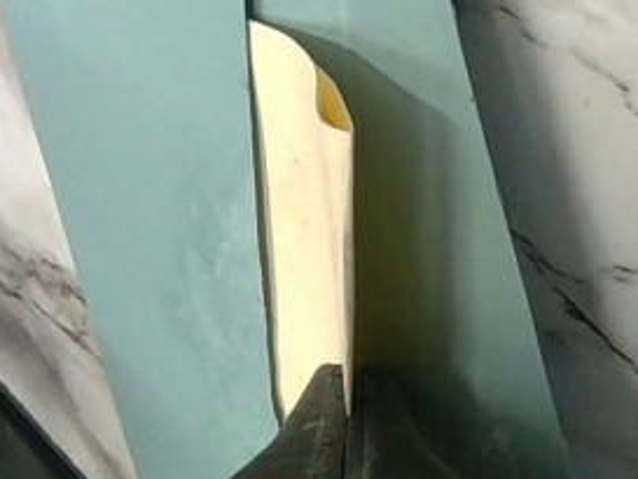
distance camera the spot at <328, 47>
Answer in m. Return JSON. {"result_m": 0.124}
Based on this photo, what's the distance between the spot at <543, 239> and the spot at <47, 407>? Answer in m. Return JSON. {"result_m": 0.252}
In terms of distance to the camera, which is greater: the spot at <440, 283> or the spot at <54, 262>? Return JSON. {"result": "spot at <54, 262>"}
distance from the spot at <459, 169> to the spot at <328, 47>? Answer in m. Return JSON. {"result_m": 0.026}
How much greater is the camera distance to the spot at <47, 407> than to the spot at <501, 269>? Answer in m. Return JSON. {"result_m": 0.211}
Distance of the spot at <543, 239> from camera < 0.072m? Return JSON. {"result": false}
Estimate depth: the spot at <459, 169>. Answer in m. Return JSON. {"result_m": 0.112}
